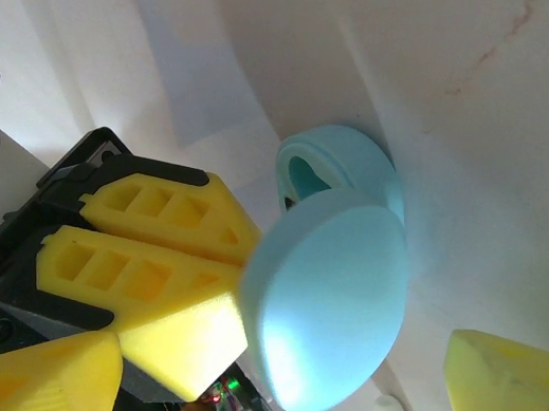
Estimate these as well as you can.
The distance from the camera to the spot at pixel 85,116 is 0.609 m.
Checking the spot at pixel 333,182 against the spot at pixel 141,142, the one with less depth is the spot at pixel 333,182.
The spot at pixel 63,391 has a depth from the camera of 0.073 m.
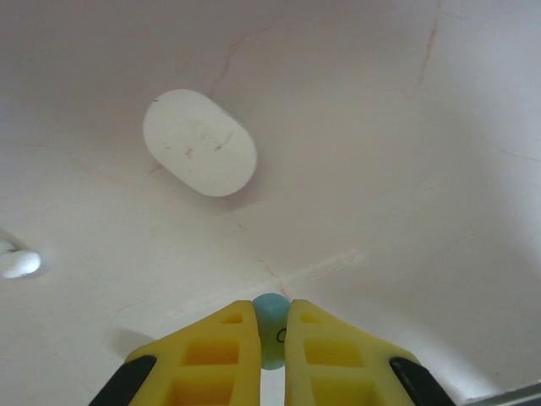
The distance from the camera to the spot at pixel 363,216 is 0.196 m.
The spot at pixel 374,95 has a depth from the camera of 0.181 m.
